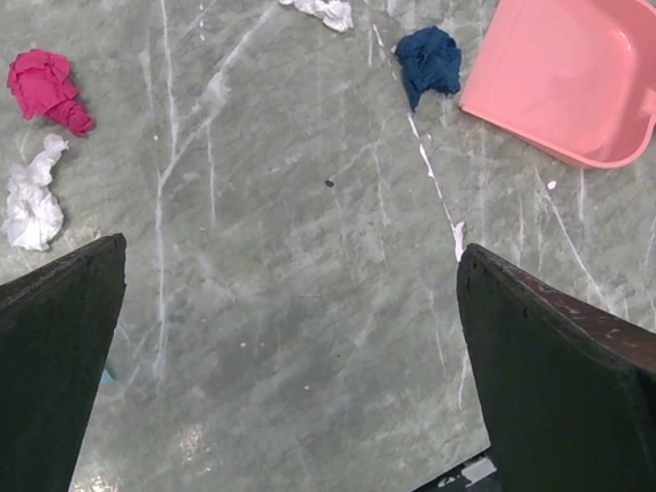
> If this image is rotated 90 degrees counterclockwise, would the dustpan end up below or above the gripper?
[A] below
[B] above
B
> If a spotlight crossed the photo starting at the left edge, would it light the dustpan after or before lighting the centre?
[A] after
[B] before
A
